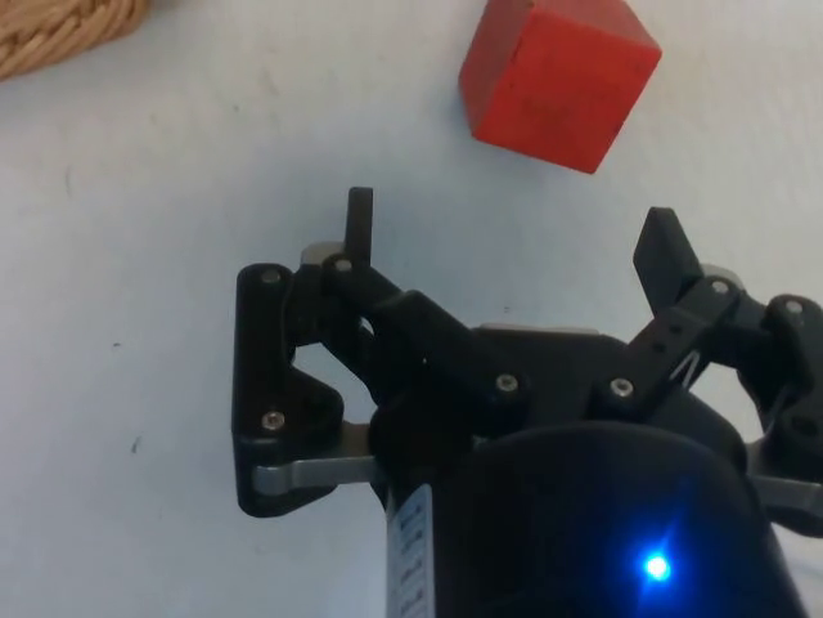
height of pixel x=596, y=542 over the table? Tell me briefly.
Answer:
Relative to the table, the height of pixel x=596, y=542 is 240 mm.
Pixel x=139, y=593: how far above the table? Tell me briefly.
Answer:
Measured up from the table, pixel x=139, y=593 is at 0 mm.
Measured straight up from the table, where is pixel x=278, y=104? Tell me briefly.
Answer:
Measured up from the table, pixel x=278, y=104 is at 0 mm.
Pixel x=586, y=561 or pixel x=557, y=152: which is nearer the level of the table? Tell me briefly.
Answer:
The one that's lower is pixel x=557, y=152.
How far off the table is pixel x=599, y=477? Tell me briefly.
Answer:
Relative to the table, the height of pixel x=599, y=477 is 230 mm.
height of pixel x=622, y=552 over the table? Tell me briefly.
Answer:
Pixel x=622, y=552 is 241 mm above the table.
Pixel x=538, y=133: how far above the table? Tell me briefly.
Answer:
Relative to the table, the height of pixel x=538, y=133 is 51 mm.
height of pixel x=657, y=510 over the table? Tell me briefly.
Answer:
Pixel x=657, y=510 is 235 mm above the table.
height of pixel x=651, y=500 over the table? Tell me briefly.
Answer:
Pixel x=651, y=500 is 234 mm above the table.
